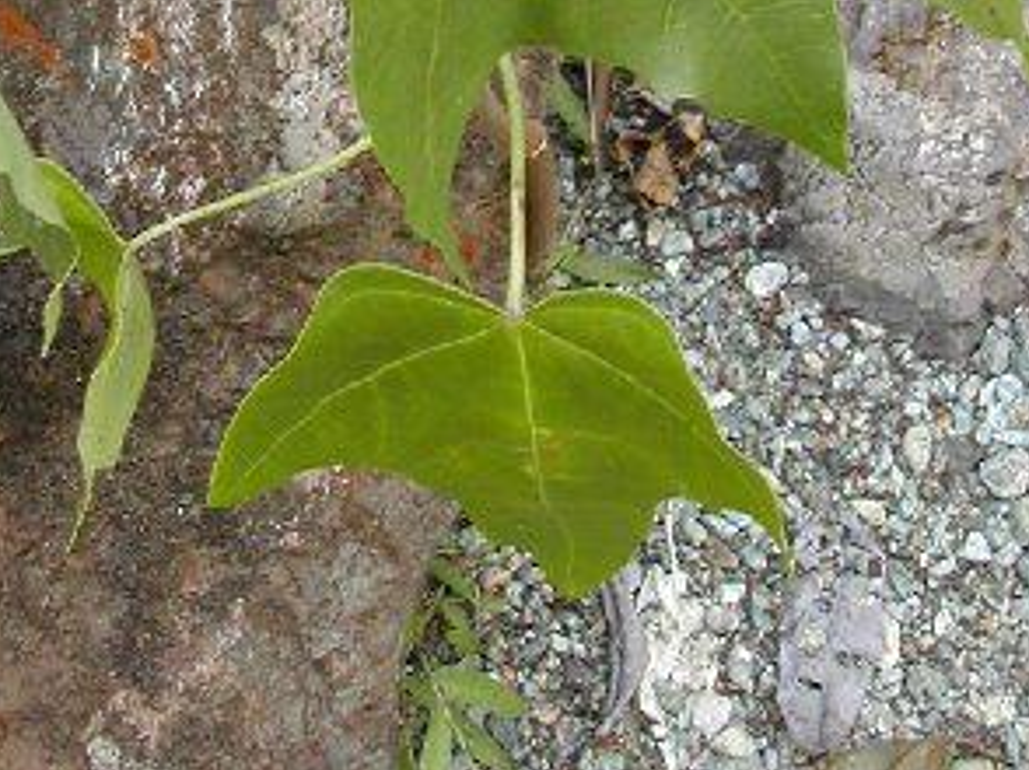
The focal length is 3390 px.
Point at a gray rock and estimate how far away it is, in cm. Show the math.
Position in the image: (827, 656)
Edge pixels: (813, 750), (841, 572)
Size in the image = sqrt((841 - 813)**2 + (750 - 572)**2) = 180 px
True size ~ 4.9 cm
Distance from the camera = focal length * true size / size in the image = 3390 * 4.9 / 180 = 92.3 cm
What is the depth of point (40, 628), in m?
0.813
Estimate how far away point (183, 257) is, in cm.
85.2
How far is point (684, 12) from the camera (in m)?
0.687
